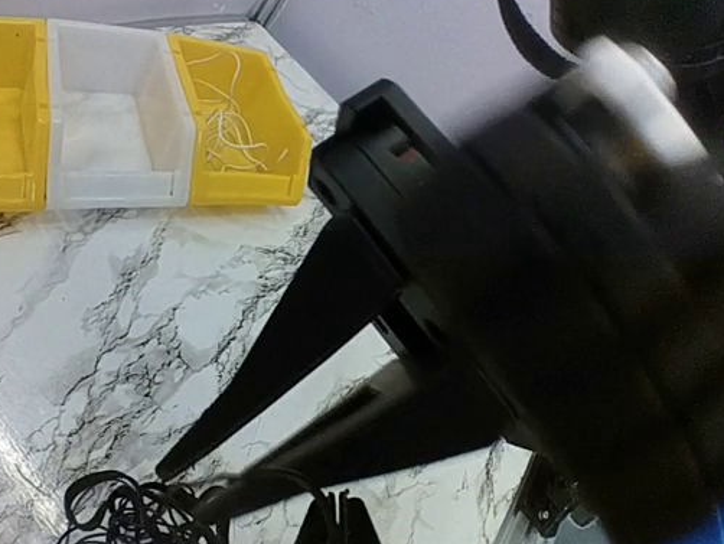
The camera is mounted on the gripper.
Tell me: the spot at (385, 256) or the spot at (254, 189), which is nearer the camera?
The spot at (385, 256)
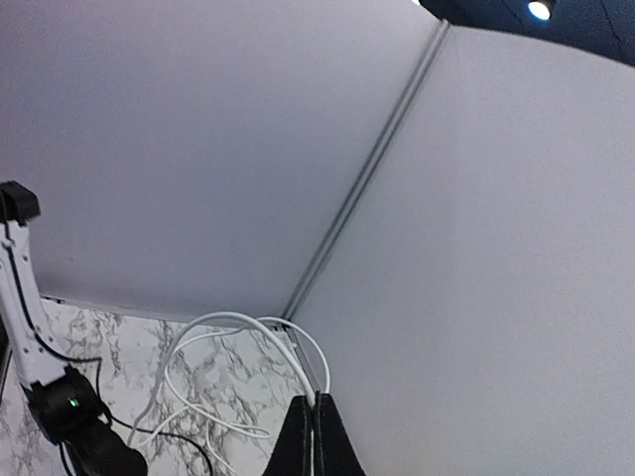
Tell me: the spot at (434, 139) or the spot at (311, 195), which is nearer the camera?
The spot at (434, 139)
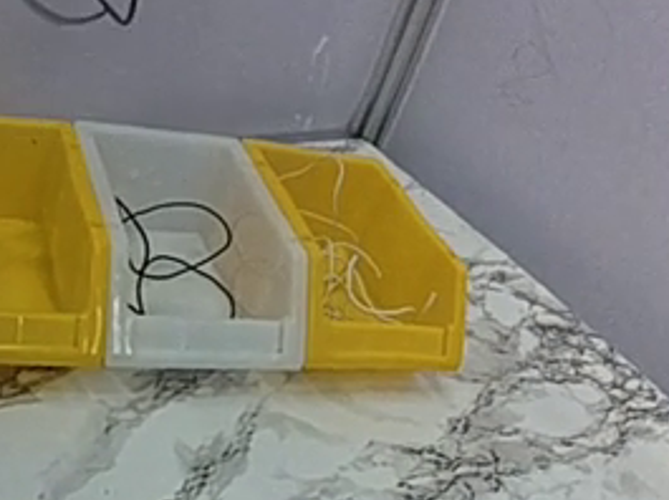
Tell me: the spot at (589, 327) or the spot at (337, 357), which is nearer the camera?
The spot at (337, 357)
